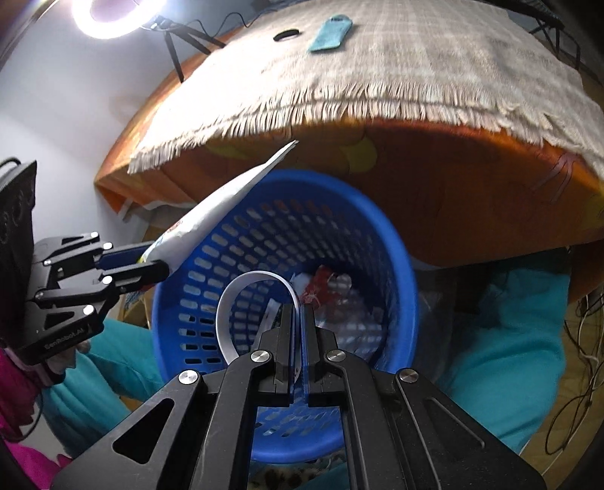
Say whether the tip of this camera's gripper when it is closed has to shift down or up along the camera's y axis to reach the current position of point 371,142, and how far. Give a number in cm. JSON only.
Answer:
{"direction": "up", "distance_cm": 10.8}

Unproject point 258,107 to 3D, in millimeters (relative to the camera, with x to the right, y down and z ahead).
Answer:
(-34, -122, 170)

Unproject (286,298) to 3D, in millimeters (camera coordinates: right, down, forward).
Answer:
(-19, 82, 394)

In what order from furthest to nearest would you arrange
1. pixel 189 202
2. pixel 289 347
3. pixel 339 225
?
pixel 189 202, pixel 339 225, pixel 289 347

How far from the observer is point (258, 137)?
0.168 m

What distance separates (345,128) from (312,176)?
2.22 inches

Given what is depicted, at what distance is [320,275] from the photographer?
37.1 centimetres

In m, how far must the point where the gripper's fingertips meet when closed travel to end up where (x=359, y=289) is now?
0.226

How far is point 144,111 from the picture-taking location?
1.639 feet

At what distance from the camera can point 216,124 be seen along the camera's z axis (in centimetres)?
19.0

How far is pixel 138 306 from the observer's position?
1.635ft

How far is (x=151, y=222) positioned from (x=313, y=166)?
83.2 cm

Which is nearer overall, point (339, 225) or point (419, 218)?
point (419, 218)

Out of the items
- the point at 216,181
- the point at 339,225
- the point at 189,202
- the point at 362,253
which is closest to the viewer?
the point at 339,225

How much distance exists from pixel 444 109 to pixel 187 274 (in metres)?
0.288

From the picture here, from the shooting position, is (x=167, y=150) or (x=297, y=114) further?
(x=167, y=150)

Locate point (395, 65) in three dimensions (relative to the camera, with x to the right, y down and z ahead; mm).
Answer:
(78, -149, 130)

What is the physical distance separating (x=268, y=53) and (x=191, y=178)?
0.657 feet

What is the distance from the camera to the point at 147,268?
140mm

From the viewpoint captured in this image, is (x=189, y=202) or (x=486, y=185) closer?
(x=486, y=185)

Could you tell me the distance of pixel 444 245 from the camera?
0.219 metres

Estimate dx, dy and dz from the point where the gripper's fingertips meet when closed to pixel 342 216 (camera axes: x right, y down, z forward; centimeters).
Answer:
(3.9, -6.7, 7.2)

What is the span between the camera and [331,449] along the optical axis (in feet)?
0.344

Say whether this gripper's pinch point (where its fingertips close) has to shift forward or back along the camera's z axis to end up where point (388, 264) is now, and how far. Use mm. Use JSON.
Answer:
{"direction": "forward", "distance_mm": 26}

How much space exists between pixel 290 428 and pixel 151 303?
0.485 m

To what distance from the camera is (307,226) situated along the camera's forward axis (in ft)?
0.899

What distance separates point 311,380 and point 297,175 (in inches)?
6.37
